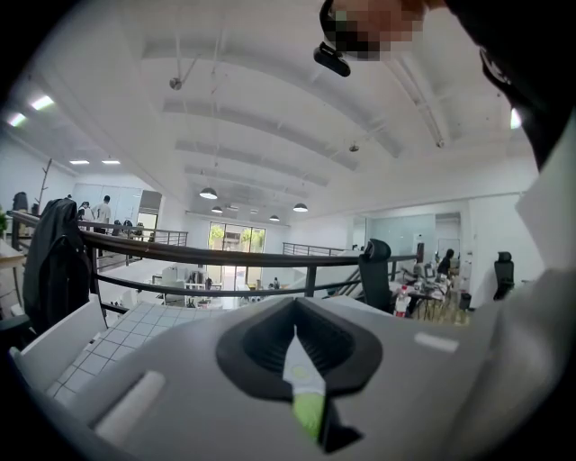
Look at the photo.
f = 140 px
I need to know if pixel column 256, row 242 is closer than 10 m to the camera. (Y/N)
Y
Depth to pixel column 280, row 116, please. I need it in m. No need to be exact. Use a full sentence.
The estimated depth of pixel column 280, row 116 from the camera is 2.3 m.
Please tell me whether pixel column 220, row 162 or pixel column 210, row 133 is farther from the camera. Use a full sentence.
Ranking pixel column 220, row 162 and pixel column 210, row 133 by depth, the farther comes out as pixel column 220, row 162.
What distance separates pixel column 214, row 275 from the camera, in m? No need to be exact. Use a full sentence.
The distance between the lens and pixel column 214, row 275 is 5.2 m.
